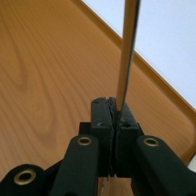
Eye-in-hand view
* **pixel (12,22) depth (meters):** 0.264
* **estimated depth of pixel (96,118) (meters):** 0.084
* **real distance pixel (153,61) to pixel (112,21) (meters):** 0.096
